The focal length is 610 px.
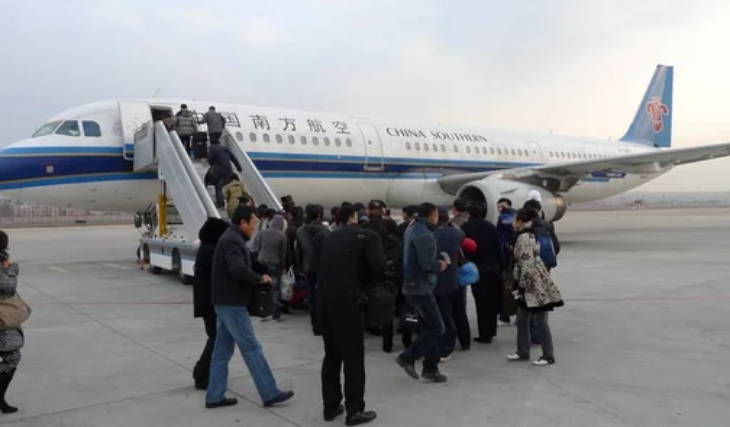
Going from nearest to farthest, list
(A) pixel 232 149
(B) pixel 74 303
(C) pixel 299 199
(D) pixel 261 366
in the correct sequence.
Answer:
1. (D) pixel 261 366
2. (B) pixel 74 303
3. (A) pixel 232 149
4. (C) pixel 299 199

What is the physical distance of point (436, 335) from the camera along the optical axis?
545 cm

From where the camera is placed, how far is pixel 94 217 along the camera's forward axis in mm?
71066

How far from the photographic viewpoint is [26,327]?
7.58 m

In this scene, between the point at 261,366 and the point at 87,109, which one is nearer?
the point at 261,366

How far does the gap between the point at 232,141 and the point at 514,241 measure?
761cm

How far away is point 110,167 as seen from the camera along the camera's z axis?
13028 millimetres

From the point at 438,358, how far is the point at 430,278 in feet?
2.29

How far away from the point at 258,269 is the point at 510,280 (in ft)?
9.26

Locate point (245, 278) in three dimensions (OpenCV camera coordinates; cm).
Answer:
(-89, 48, 453)

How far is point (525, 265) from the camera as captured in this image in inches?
232

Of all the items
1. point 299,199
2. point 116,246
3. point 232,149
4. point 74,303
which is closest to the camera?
point 74,303

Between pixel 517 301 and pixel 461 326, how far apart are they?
2.55 ft

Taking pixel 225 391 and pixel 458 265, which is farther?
pixel 458 265

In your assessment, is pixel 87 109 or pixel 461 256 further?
pixel 87 109

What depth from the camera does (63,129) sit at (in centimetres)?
1292

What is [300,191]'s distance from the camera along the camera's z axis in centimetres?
1583

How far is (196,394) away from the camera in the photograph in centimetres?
502

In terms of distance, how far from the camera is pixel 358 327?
14.9 feet

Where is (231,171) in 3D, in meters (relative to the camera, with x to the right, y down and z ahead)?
(-2.55, -0.80, 11.57)

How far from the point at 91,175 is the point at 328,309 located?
10.1 metres

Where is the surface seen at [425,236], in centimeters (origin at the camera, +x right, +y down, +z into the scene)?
(52, 20, 533)

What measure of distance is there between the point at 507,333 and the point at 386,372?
89.4 inches
